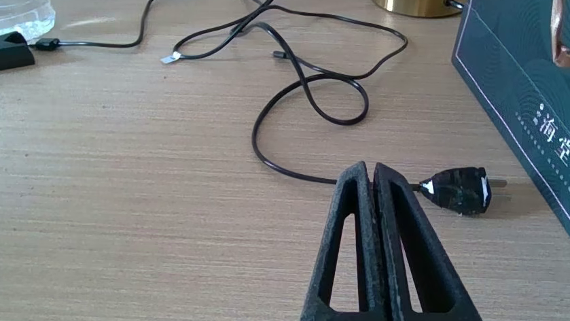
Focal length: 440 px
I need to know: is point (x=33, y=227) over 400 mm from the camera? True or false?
False.
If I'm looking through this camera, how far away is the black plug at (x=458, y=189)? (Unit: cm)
27.8 cm.
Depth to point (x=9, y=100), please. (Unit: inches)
16.2 in.
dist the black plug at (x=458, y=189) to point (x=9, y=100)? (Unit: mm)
383 mm.
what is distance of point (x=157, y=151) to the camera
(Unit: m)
0.350 m.
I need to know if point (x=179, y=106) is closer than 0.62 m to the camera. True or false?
True.
